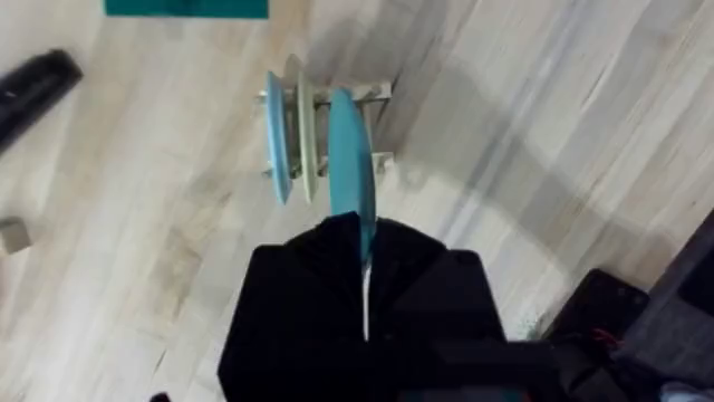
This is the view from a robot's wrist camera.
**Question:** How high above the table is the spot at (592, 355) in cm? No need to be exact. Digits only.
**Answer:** 3

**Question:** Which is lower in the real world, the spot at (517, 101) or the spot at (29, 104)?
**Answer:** spot at (517, 101)

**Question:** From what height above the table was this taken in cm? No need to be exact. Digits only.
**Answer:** 41

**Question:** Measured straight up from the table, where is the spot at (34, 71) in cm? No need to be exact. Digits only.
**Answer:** 3

